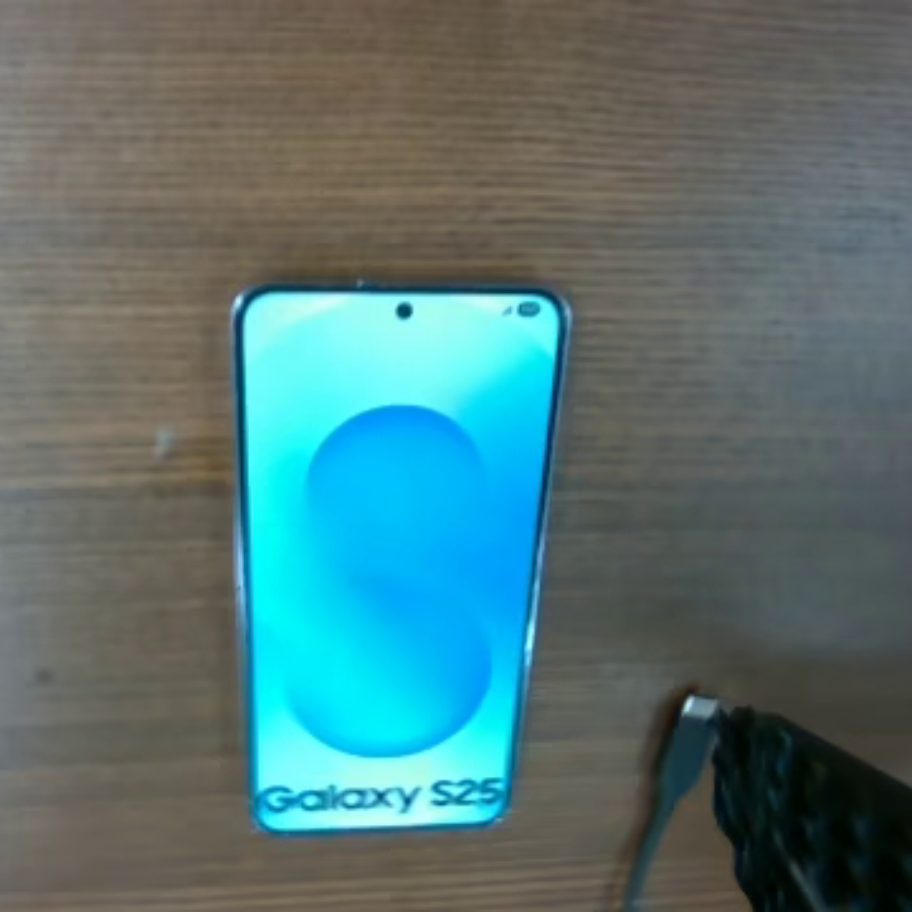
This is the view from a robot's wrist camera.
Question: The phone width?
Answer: 7.1 centimetres

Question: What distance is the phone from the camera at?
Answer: 17.7 centimetres

